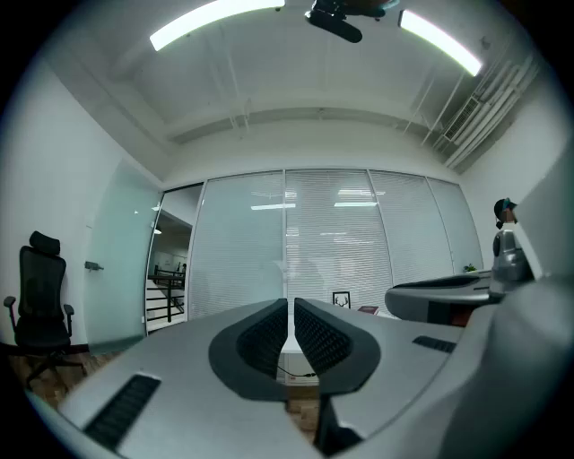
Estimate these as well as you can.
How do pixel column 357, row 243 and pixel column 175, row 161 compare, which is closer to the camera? pixel column 357, row 243
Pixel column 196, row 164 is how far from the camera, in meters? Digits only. 1.75
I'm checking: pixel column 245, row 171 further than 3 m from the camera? No
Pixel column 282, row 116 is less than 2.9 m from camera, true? Yes
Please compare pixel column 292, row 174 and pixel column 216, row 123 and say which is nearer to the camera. pixel column 292, row 174
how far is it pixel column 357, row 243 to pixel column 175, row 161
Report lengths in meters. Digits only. 3.09
